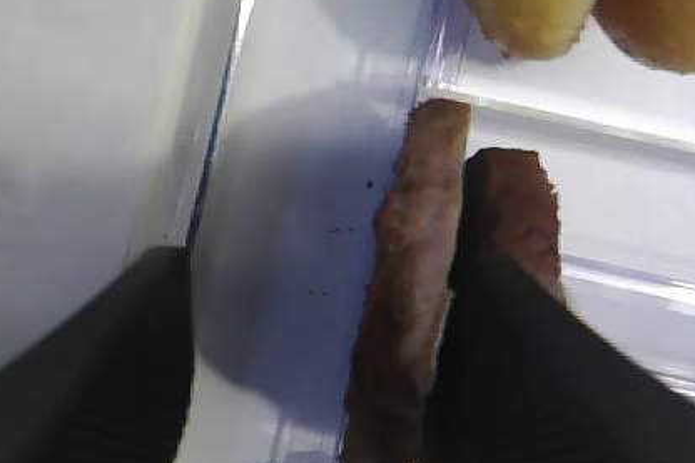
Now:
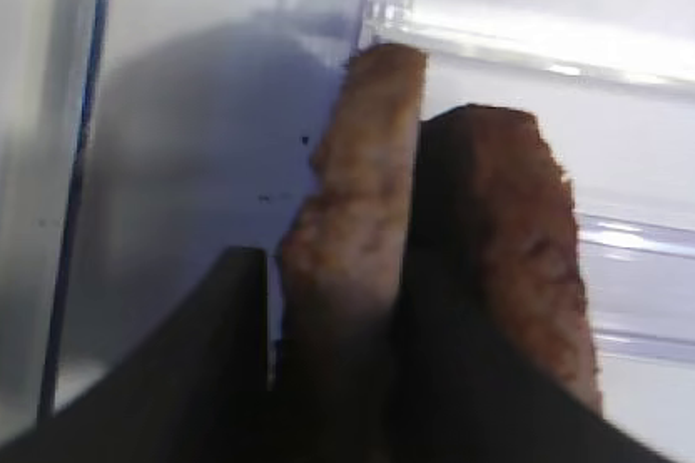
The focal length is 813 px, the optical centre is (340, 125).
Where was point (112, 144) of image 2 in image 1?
[223, 183]
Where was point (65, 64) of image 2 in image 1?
[193, 114]
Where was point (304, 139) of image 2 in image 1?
[370, 183]
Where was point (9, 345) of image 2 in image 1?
hidden
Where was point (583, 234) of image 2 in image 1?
[594, 277]
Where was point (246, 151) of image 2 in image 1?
[323, 190]
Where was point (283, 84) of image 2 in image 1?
[355, 139]
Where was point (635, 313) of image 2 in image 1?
[639, 349]
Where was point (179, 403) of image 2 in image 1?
on the gripper
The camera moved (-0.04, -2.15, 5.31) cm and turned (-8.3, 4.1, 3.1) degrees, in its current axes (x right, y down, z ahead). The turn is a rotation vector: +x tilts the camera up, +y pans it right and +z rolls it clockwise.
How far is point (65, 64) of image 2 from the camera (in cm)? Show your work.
Match in image 1: (193, 114)
Lens distortion: small
Without the rotation = (193, 114) rotated by (8.3, -4.1, -3.1) degrees = (126, 4)
Shift in x = 126 − 65 = 61 px
Pixels from centre = 126 − 340 = -214 px
Depth = (focal length × move right − pixels from centre × move ahead) / shift = (813 × (-0.04) − (-214) × 5.31) / 61 = (-32.52 − (-1136.34)) / 61 = 1103.82 / 61 = 18.1 cm
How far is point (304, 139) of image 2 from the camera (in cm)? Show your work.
Match in image 1: (370, 183)
Lens distortion: small
Without the rotation = (370, 183) rotated by (8.3, -4.1, -3.1) degrees = (312, 65)
Shift in y = 65 − 139 = -74 px
Pixels from centre = 65 − 125 = -60 px
Depth = (focal length × move down − pixels from centre × move ahead) / shift = (813 × (-2.15) − (-60) × 5.31) / (-74) = (-1747.95 − (-318.6)) / (-74) = -1429.35 / (-74) = 19.3 cm
